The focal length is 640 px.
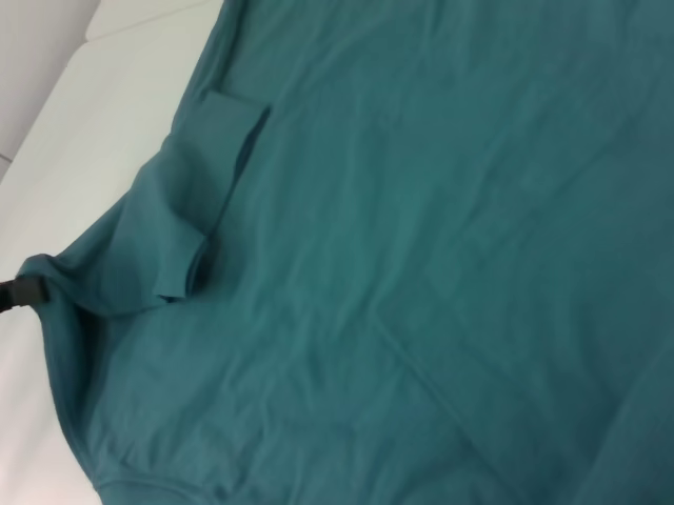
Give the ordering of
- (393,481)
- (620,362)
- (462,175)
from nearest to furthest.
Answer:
(620,362) → (393,481) → (462,175)

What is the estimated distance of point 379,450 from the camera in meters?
0.276

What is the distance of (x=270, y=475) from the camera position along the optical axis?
0.307 metres

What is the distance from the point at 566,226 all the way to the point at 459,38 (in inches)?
5.74

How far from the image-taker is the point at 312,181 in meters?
0.385

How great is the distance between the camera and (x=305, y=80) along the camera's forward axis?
1.440 ft

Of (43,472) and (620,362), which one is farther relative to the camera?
(43,472)

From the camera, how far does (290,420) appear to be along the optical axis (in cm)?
31.4

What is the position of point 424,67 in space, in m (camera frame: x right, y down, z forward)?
(0.047, -0.107, 0.366)

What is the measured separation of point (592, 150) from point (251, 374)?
0.202m

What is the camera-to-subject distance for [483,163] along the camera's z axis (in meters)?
0.308

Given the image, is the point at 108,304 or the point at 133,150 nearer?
the point at 108,304

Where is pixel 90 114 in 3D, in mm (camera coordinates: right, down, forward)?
(-269, -150, 685)

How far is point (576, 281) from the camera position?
0.253 meters

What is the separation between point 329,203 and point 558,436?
7.26 inches

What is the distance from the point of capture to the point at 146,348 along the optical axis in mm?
413

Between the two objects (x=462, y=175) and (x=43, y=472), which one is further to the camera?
(x=43, y=472)

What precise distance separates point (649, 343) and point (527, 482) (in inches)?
2.61

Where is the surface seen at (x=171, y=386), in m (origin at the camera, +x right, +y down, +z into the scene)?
(-0.102, 0.078, 0.381)

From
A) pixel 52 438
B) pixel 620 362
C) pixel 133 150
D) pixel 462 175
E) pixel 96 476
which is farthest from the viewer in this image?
pixel 133 150

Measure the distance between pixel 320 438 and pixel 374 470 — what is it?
35 mm

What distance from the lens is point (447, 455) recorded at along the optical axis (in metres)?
0.256

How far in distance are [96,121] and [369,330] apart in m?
0.477
